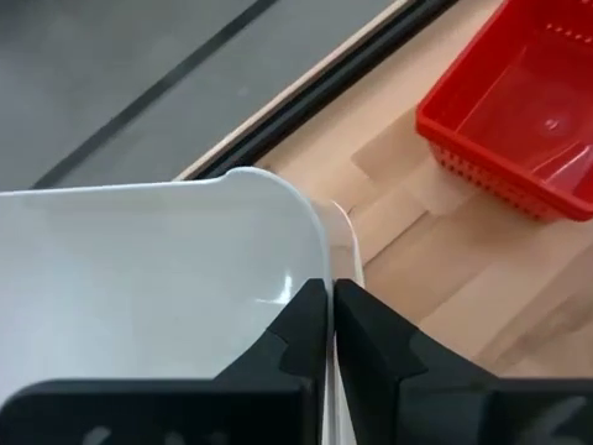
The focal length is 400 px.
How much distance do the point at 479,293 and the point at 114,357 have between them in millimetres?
228

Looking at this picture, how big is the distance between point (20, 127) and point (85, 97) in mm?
334

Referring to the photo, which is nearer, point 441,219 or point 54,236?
point 54,236

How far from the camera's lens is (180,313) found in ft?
0.637

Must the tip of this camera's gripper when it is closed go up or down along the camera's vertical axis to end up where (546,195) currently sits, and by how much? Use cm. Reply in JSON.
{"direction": "up", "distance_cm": 3.5}

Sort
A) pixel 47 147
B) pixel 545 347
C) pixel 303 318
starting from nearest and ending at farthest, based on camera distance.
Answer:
1. pixel 303 318
2. pixel 545 347
3. pixel 47 147

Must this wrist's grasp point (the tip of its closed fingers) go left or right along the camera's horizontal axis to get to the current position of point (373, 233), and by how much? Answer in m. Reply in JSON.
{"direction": "right", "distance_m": 0.049}

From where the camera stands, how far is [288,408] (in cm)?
3.5

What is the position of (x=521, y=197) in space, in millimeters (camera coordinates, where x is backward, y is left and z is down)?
(-251, -142, -16)

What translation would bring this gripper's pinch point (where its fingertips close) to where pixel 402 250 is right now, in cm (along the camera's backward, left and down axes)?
(-18.2, -6.8, 0.0)

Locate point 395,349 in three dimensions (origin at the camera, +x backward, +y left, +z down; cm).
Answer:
(-6.7, -1.7, 2.1)

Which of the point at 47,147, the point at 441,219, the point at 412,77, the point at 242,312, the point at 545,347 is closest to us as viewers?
the point at 242,312

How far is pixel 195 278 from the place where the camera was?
19.1 cm

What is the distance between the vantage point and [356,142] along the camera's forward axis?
13.04 inches

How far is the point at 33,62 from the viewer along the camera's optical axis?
178.0 cm

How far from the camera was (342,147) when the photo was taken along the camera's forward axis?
0.332 m

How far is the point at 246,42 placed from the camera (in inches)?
57.16

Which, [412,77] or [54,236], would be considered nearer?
[54,236]

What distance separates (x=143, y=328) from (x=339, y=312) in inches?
5.61

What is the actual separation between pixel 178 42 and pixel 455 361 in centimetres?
175.4

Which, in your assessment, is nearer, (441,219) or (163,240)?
(163,240)

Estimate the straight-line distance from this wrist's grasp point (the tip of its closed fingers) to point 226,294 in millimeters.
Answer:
90

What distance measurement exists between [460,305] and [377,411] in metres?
0.225

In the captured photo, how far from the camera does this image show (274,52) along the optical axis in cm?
139.8

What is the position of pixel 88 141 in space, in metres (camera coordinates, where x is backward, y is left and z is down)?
(-1.500, 0.786, -0.305)

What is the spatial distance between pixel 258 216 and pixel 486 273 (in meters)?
0.181

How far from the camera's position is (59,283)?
20.4 cm
